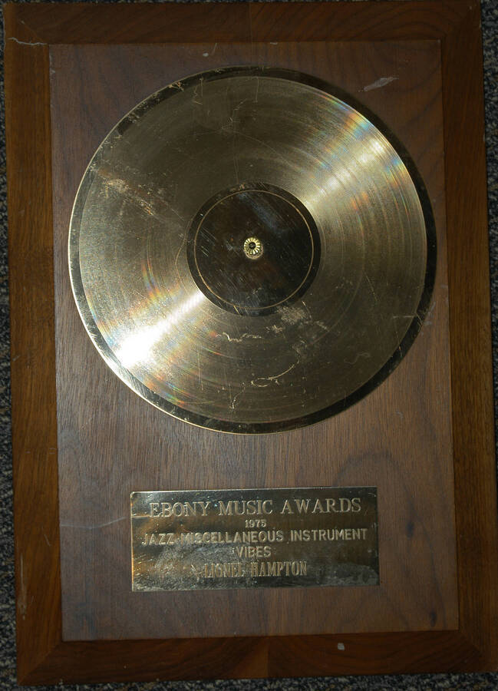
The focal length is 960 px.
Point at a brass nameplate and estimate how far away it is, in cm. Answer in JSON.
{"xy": [253, 537], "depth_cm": 78.0}
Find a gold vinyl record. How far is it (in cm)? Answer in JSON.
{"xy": [250, 251], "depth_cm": 78.5}
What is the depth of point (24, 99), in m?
0.791
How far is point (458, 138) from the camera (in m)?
0.799
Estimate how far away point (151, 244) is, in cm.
77.8
